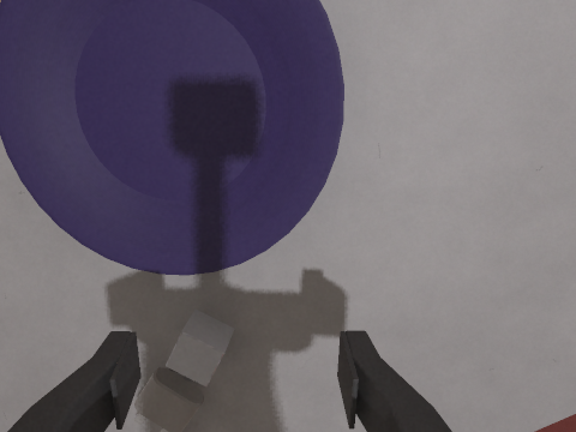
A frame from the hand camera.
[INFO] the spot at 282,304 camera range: 32.5 cm
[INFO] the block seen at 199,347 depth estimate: 30.5 cm
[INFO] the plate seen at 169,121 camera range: 29.0 cm
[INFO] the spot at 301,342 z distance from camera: 33.2 cm
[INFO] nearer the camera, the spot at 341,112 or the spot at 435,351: the spot at 341,112
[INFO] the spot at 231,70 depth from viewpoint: 27.6 cm
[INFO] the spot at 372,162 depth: 28.8 cm
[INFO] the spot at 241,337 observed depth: 33.7 cm
